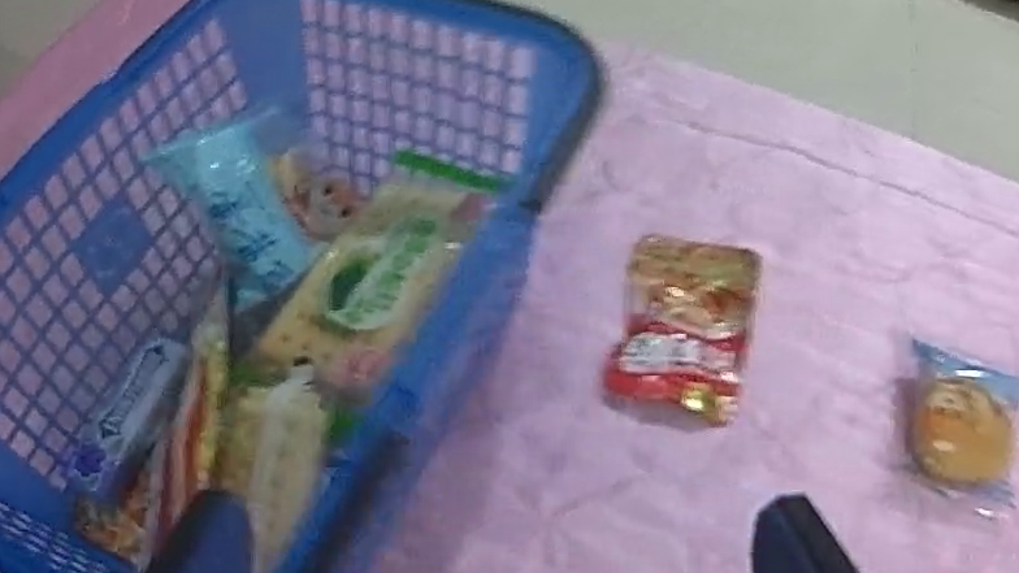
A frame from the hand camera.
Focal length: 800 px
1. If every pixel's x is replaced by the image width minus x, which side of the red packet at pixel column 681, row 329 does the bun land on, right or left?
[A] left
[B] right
A
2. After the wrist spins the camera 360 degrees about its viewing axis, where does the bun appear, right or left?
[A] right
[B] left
A
